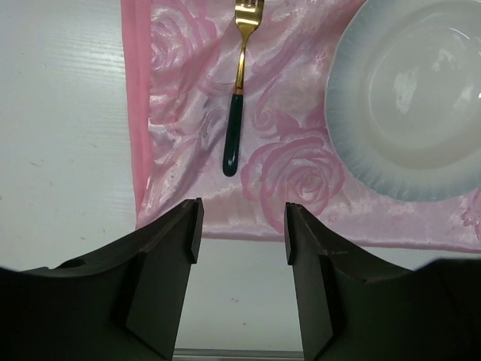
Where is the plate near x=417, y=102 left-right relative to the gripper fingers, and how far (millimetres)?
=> 163 millimetres right
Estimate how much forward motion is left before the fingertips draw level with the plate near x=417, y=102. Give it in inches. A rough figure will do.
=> 6 inches
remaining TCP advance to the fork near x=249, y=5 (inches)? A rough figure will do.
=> 8 inches
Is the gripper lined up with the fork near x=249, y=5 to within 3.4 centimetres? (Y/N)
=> Y
